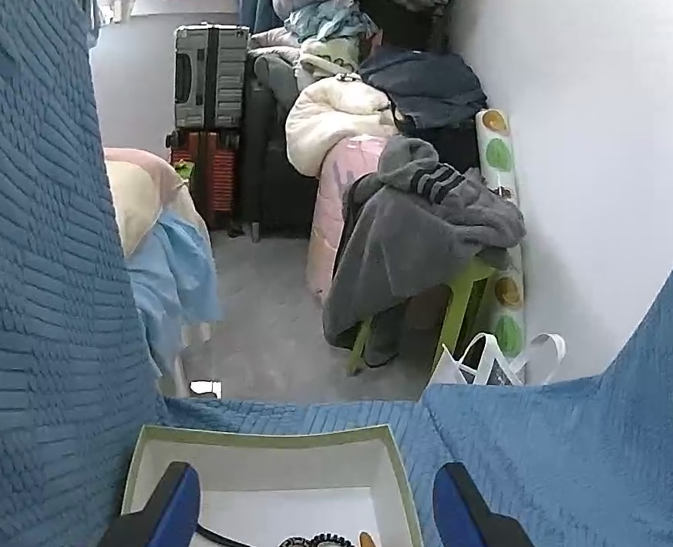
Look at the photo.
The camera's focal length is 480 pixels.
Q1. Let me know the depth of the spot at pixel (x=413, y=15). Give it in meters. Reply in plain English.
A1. Its depth is about 1.55 m.

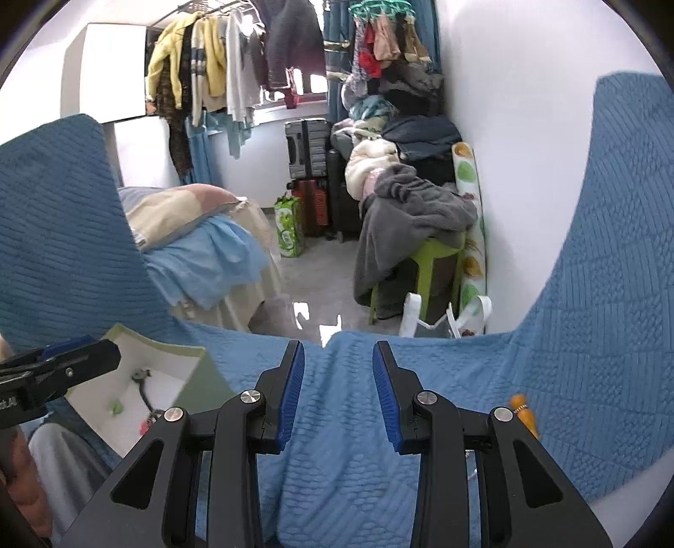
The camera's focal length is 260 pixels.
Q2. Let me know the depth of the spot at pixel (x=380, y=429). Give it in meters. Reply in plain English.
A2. Its depth is about 0.29 m.

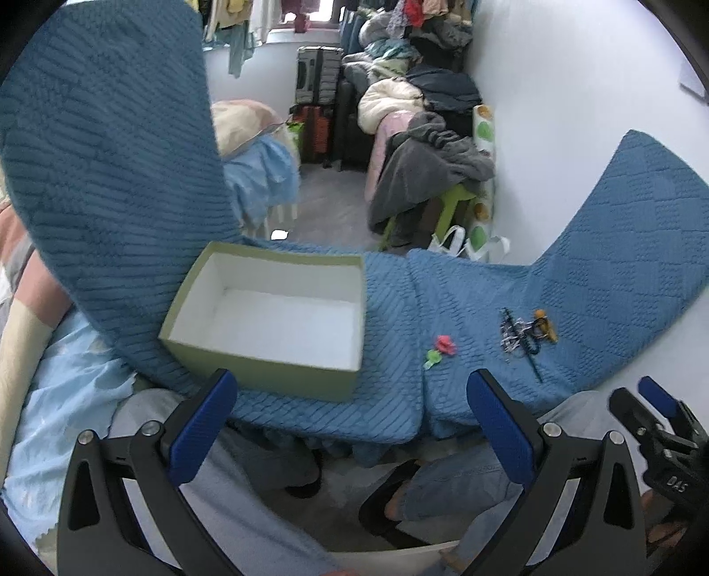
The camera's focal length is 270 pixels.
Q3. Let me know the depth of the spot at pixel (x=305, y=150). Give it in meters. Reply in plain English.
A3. Its depth is about 1.64 m.

